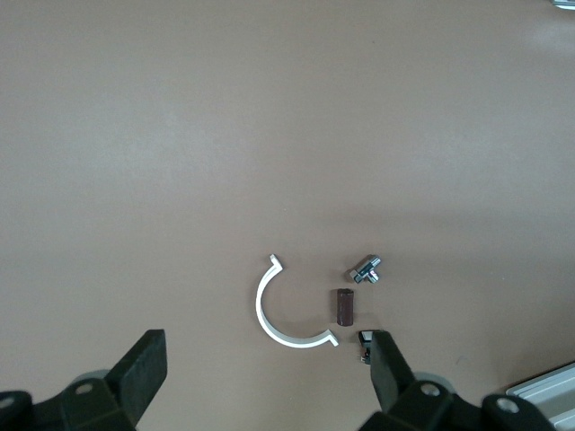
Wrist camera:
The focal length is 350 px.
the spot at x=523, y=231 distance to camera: 640 millimeters
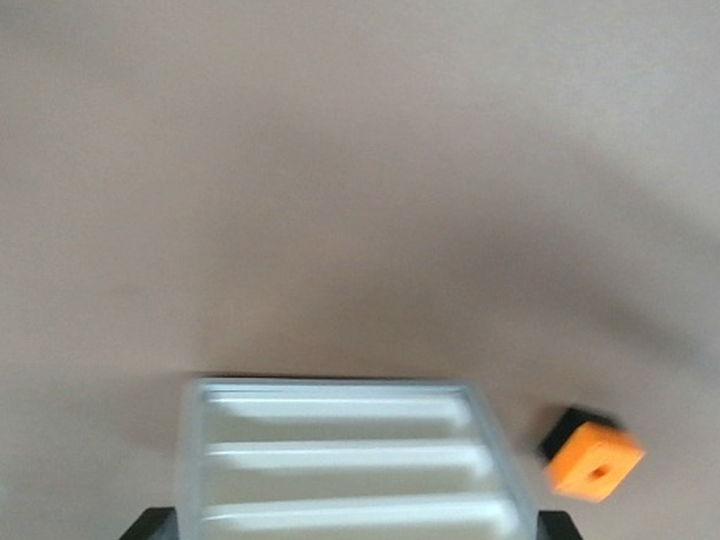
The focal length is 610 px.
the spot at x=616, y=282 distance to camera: 608 millimeters
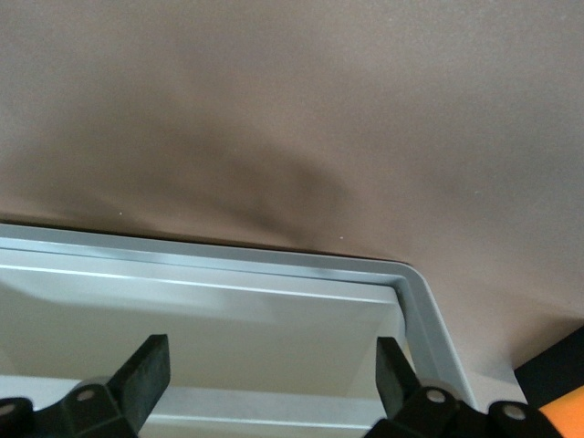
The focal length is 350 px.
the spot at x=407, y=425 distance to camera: 86 millimeters
